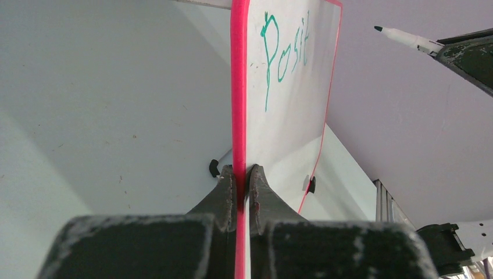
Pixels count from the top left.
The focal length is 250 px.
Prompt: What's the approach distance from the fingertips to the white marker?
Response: About 11.6 centimetres

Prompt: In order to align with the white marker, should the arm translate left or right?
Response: Right

